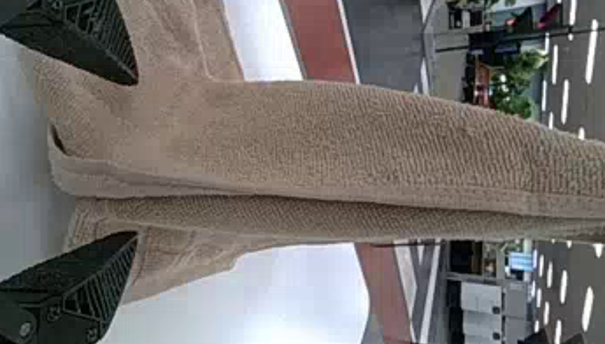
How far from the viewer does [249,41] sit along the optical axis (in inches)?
15.53

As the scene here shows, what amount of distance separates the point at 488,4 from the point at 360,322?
343.82 inches

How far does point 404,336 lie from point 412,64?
362.1 centimetres

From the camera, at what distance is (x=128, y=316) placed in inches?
10.42

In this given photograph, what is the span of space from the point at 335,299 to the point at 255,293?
0.240m

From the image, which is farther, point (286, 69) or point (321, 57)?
point (321, 57)

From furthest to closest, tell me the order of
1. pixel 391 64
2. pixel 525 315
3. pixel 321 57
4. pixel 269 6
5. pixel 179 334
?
1. pixel 525 315
2. pixel 391 64
3. pixel 321 57
4. pixel 269 6
5. pixel 179 334

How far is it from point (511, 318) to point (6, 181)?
9527 millimetres

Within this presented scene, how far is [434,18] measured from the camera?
270.03 inches

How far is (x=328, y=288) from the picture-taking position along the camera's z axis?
23.22 inches

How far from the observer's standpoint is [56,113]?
0.200m

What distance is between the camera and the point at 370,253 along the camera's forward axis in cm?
366.2

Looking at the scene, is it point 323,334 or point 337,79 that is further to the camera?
point 337,79

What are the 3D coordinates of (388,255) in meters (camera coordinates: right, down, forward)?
(0.923, 0.900, 4.213)

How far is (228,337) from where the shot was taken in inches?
14.51

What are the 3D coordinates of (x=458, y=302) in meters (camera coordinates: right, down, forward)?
(3.268, 2.747, 8.274)

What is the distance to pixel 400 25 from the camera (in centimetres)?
476.5
